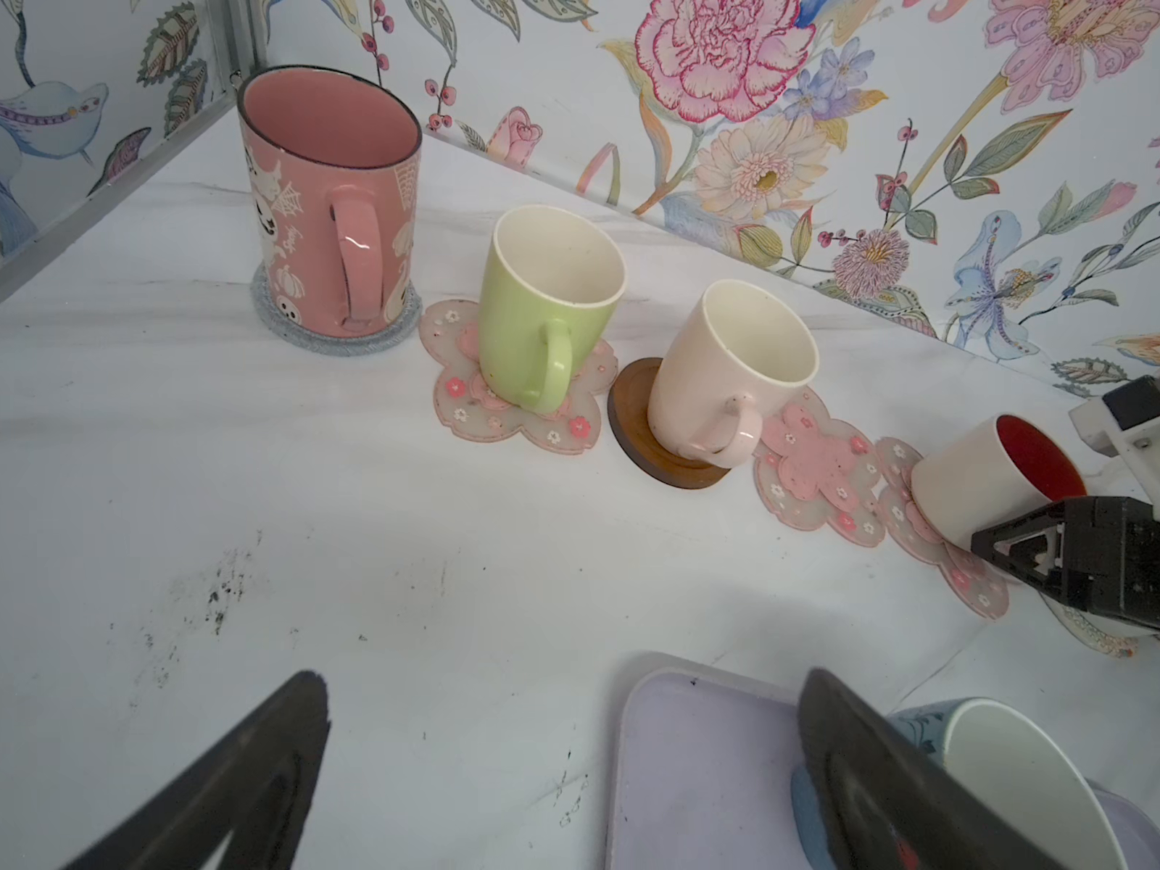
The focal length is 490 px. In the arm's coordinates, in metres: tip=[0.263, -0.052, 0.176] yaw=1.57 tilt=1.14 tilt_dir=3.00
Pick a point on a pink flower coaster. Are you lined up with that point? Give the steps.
Pink flower coaster: pixel (902, 519)
Going straight down, the gripper lands at: (446, 772)
Gap right in the image ~ 0.359 m
Gap up in the image ~ 0.171 m
Image right, in the arm's axes = (cos(yaw), sin(yaw)) = (cos(1.57), sin(1.57)) = (0.001, 1.000)
Image up, in the arm's axes = (-sin(yaw), cos(yaw)) = (-1.000, 0.001)
Move = gap right * image right + gap up * image up = 0.359 * (0.001, 1.000) + 0.171 * (-1.000, 0.001) = (-0.171, 0.359) m
Goal = tip + move = (0.263, -0.052) + (-0.171, 0.359) = (0.092, 0.307) m
Distance to move = sqrt((-0.171)**2 + 0.359**2) = 0.398 m
Lined up (within 0.02 m)? 0.398 >= 0.02, so no
